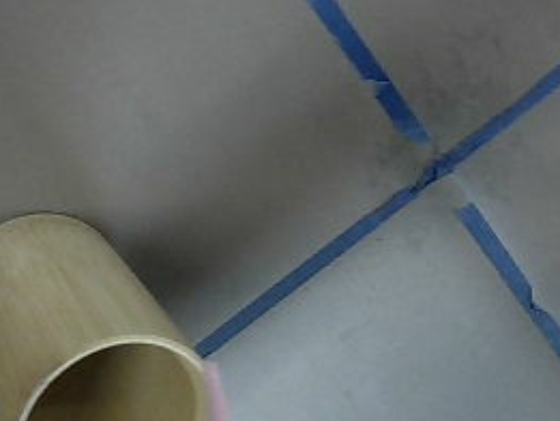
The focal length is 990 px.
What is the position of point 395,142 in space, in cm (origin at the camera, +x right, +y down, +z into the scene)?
(5.5, -3.2, 48.4)

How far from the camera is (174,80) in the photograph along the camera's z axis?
43.6cm

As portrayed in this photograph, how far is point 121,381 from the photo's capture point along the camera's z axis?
1.363 ft

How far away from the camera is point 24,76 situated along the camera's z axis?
0.414m

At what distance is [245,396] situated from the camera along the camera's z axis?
0.526m

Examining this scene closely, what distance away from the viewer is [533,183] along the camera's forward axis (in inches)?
20.39

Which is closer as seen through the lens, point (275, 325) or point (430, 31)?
point (430, 31)

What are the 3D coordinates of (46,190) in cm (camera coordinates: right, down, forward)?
(-10.6, -0.9, 44.1)

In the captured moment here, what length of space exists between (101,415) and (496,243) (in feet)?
0.756

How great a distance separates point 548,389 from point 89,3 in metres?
0.350

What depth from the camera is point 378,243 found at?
507 mm

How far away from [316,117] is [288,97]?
0.018 metres

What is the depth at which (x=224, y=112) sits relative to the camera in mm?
450

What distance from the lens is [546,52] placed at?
0.486 meters

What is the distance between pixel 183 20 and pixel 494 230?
0.665 feet

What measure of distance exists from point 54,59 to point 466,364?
28.8 centimetres

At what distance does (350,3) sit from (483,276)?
0.173 m

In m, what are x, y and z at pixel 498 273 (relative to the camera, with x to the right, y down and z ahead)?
(0.115, 0.034, 0.538)

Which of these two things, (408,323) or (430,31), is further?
(408,323)

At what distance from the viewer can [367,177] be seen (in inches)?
19.21

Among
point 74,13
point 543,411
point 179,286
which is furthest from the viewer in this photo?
point 543,411

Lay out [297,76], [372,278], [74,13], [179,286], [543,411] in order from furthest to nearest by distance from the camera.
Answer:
[543,411] > [372,278] > [179,286] > [297,76] > [74,13]
